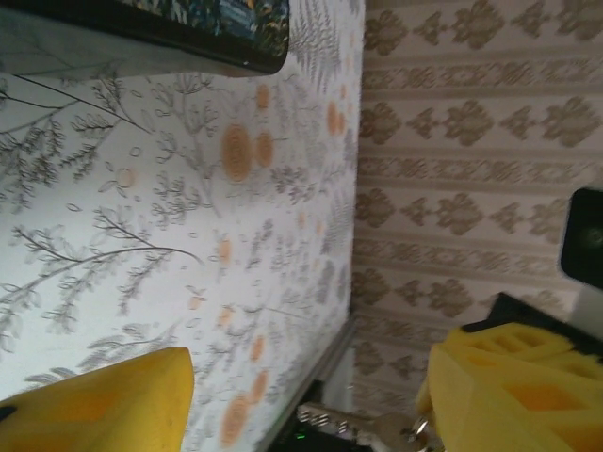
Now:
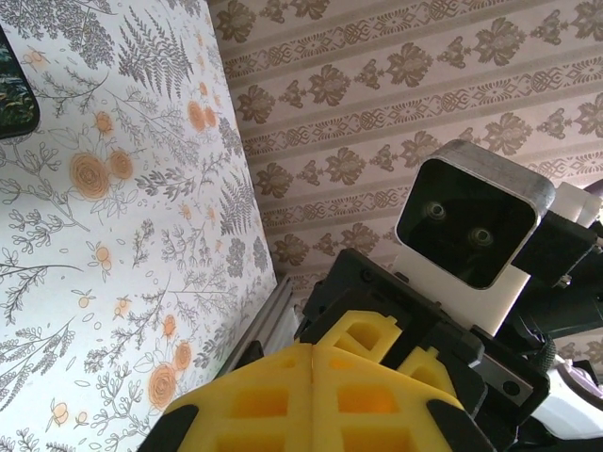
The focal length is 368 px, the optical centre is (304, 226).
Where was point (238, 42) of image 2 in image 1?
[380, 55]
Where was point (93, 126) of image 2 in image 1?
[253, 98]
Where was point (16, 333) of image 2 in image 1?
[123, 328]
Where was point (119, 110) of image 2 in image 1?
[277, 89]
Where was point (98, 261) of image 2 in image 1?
[218, 256]
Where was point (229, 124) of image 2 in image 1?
[352, 136]
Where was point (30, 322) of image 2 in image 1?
[141, 317]
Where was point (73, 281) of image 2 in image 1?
[192, 274]
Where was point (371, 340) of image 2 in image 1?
moved
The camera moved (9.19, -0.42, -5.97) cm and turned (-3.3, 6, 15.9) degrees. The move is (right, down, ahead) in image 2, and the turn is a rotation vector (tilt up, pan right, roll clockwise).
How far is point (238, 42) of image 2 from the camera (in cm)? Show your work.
Match in image 1: (380, 55)
Lens distortion: small
With the camera's turn undone = (380, 55) rotated by (3.3, -6, -15.9) degrees = (289, 21)
Disparity in x = 289 - 238 = 51 px
Pixels from centre = 289 - 304 = -15 px
Depth = (focal length × move right - pixels from centre × move ahead) / disparity = (368 × 9.19 - (-15) × (-5.97)) / 51 = (3381.92 - 89.55) / 51 = 3292.37 / 51 = 64.6 cm
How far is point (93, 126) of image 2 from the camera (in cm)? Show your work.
Match in image 1: (253, 98)
Lens distortion: small
With the camera's turn undone = (253, 98) rotated by (3.3, -6, -15.9) degrees = (174, 96)
Disparity in x = 174 - 93 = 81 px
Pixels from centre = 174 - 304 = -130 px
Depth = (focal length × move right - pixels from centre × move ahead) / disparity = (368 × 9.19 - (-130) × (-5.97)) / 81 = (3381.92 - 776.1) / 81 = 2605.82 / 81 = 32.2 cm
